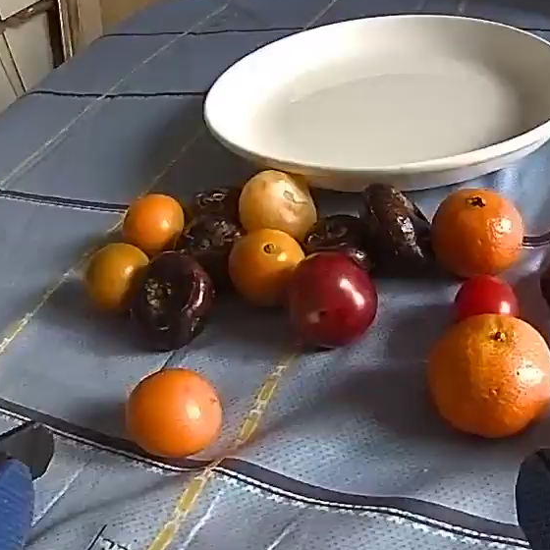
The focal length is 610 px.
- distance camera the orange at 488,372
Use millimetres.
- Somewhere near 199 mm.
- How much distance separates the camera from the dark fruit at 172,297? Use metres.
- The dark fruit at 172,297 sits about 0.280 m away.
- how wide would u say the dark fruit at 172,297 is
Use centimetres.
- Something like 4.2 cm.
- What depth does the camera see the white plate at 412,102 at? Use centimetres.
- Somewhere near 41.9 cm.
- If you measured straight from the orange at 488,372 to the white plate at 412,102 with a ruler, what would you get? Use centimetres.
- roughly 27.6 cm
